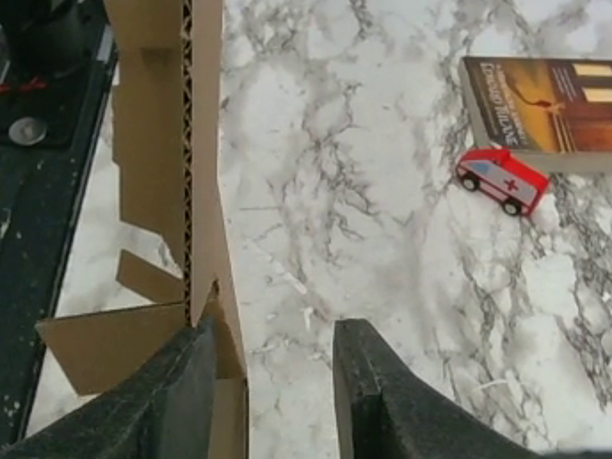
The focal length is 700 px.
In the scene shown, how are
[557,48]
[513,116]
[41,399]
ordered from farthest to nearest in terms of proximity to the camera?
[557,48] > [513,116] > [41,399]

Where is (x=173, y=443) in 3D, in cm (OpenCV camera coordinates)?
(-1.9, 3.0, 9.7)

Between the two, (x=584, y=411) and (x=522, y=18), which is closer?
(x=584, y=411)

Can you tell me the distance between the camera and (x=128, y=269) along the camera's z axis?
399 millimetres

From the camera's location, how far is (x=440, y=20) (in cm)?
69.5

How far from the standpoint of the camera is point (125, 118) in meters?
0.352

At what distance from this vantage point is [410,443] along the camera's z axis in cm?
7.9

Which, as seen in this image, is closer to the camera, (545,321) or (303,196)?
(545,321)

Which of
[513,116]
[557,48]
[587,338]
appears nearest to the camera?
[587,338]

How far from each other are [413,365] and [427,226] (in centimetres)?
11.9

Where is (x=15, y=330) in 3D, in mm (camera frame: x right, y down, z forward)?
(-198, 69, 474)

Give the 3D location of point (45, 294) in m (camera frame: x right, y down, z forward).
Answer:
(-0.184, 0.046, 0.492)

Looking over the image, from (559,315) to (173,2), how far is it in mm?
352

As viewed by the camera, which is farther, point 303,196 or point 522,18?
point 522,18

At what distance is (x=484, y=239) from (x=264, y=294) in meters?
0.177

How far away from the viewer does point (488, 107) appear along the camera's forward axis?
59.9cm

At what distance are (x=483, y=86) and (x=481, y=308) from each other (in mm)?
216

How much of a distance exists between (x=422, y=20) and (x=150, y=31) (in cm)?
43.6

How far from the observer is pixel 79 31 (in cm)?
59.4

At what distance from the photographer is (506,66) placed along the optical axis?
0.637 m

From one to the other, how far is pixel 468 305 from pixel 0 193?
36.4cm

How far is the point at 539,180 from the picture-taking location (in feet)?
1.745

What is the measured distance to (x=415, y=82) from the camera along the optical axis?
2.100 feet
